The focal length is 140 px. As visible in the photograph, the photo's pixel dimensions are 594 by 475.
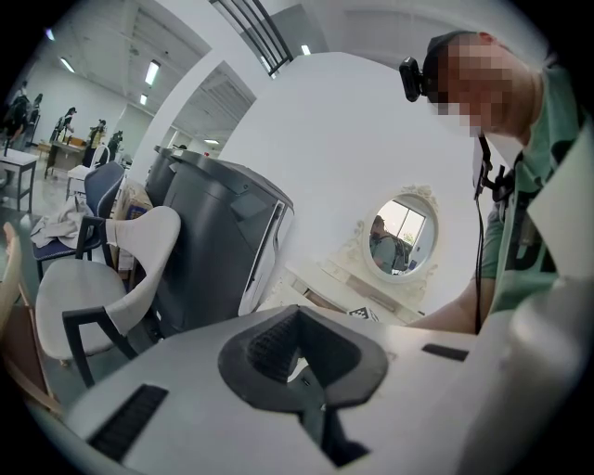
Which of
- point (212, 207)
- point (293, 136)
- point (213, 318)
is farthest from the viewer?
point (293, 136)

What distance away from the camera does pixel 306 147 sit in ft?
3.823

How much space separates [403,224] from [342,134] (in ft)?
3.010

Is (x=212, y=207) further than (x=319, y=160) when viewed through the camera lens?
No

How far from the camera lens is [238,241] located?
55.0cm

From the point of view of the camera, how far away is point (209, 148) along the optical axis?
4952 millimetres

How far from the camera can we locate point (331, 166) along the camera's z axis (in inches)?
41.49

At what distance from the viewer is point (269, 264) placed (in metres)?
0.876

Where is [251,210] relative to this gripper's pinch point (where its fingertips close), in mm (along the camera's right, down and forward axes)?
(-176, -155, 396)

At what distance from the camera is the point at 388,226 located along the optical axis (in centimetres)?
89.0

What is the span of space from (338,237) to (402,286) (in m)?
0.564

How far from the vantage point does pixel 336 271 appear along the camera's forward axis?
850 millimetres

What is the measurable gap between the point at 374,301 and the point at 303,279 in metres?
0.547

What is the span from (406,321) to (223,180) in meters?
1.179

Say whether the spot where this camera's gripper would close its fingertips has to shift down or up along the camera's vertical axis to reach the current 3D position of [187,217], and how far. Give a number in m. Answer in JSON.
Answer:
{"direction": "up", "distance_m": 0.124}

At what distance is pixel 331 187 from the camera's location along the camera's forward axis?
1.039 m

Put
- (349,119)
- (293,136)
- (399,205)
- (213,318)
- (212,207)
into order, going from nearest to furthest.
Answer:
(212,207), (213,318), (399,205), (349,119), (293,136)

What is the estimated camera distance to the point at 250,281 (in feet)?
2.455

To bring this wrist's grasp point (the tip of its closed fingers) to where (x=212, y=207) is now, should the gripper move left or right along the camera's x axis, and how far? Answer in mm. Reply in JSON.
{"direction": "left", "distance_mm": 295}

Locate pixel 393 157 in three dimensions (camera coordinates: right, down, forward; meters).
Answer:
(0.744, -0.615, 0.864)

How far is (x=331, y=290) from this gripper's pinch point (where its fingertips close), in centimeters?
58.9

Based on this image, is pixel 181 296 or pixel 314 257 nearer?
pixel 181 296

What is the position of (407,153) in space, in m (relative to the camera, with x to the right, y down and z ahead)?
(0.858, -0.649, 0.821)

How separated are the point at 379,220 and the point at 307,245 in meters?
0.559

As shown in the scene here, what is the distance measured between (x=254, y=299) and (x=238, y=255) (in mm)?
444

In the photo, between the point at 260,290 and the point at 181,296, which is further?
the point at 260,290

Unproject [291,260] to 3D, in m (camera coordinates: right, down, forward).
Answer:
(-0.040, 0.185, 1.116)
